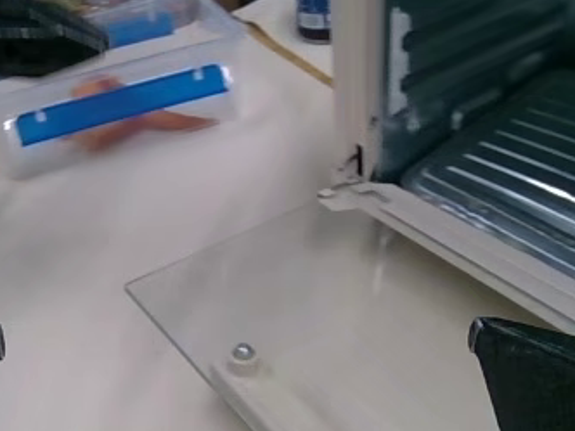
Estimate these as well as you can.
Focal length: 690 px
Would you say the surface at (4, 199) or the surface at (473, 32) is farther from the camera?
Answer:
surface at (4, 199)
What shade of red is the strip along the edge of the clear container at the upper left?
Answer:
It isn't red; the strip is blue.
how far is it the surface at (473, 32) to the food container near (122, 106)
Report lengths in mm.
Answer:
233
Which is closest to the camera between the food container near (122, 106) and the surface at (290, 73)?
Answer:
food container near (122, 106)
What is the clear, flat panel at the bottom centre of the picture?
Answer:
The glass door of a toaster oven.
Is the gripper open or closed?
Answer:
Open.
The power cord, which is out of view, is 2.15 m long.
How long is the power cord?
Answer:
2.15 m.
